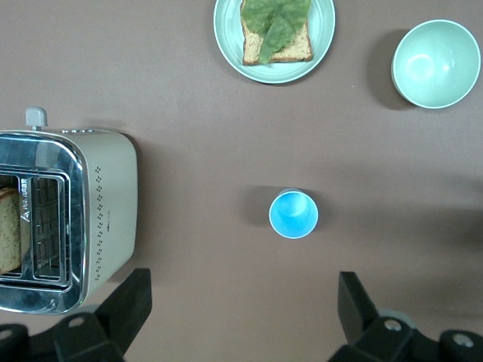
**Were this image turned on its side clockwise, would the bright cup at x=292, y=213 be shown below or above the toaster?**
below

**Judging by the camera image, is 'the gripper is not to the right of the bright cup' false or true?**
true

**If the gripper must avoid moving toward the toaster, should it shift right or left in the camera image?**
right

